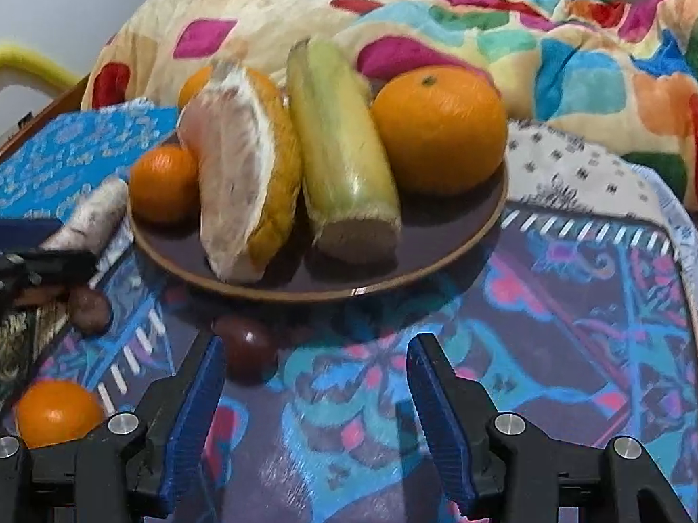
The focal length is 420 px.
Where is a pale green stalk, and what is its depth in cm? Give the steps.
Location: (342, 153)
Opposite edges: (301, 159), (381, 143)
Apparent size = √((381 - 301)² + (159 - 143)²) = 82 px
Physical size ≈ 3.1 cm
Depth = focal length × physical size / apparent size = 420 × 3.1 / 82 = 15.9 cm
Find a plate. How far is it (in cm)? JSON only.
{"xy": [461, 241], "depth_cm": 15.3}
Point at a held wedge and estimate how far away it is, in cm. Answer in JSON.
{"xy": [89, 214], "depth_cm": 19.1}
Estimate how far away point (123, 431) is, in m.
0.063
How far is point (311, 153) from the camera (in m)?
0.155
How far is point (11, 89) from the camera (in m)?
1.003
